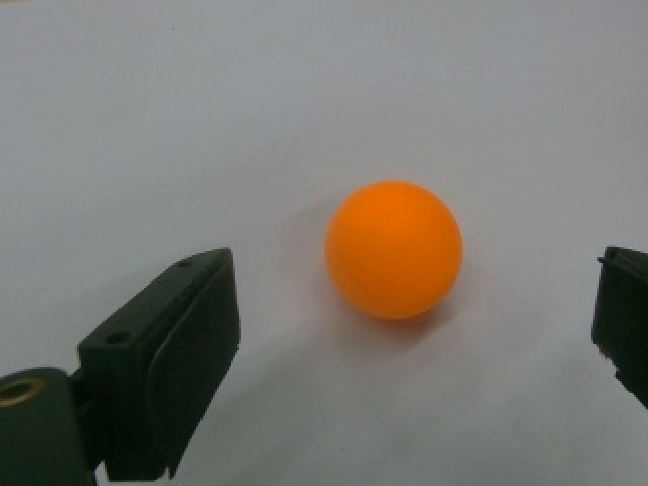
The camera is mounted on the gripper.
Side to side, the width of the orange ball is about 1.5 inches.
